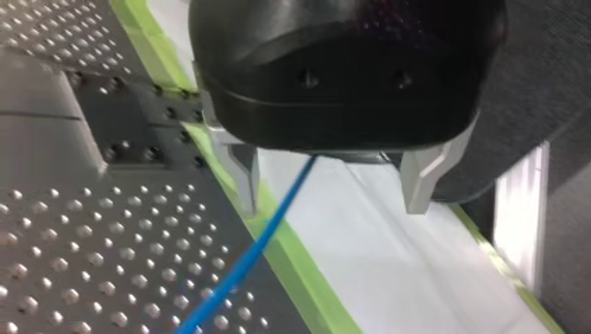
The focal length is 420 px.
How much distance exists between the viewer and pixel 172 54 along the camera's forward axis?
0.464 meters

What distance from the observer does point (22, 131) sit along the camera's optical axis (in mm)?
280

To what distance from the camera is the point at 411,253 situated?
509 mm

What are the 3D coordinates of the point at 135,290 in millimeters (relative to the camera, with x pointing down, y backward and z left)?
(65, -250, 97)

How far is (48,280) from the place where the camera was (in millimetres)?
225

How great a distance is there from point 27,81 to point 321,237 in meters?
0.276

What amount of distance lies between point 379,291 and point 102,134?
0.938 ft

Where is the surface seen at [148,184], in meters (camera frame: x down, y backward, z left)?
(0.003, -0.313, 0.112)

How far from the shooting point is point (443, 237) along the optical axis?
60.2cm

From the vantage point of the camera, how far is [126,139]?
0.325 meters

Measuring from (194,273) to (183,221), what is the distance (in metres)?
0.042

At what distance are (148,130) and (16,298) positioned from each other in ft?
0.571

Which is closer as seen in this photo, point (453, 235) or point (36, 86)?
point (36, 86)

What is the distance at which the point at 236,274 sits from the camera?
30.4cm

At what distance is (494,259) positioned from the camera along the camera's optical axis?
0.670 meters

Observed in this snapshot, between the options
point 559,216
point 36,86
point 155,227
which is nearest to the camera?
point 155,227

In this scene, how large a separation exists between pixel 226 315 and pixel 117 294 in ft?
0.230

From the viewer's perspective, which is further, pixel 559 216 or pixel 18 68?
pixel 559 216

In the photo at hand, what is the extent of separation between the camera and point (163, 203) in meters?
0.308

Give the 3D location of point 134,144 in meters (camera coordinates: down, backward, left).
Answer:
(-0.028, -0.328, 0.128)

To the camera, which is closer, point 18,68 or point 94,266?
point 94,266

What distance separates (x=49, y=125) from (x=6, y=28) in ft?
0.358

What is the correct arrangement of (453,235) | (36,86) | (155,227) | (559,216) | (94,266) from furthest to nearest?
1. (559,216)
2. (453,235)
3. (36,86)
4. (155,227)
5. (94,266)
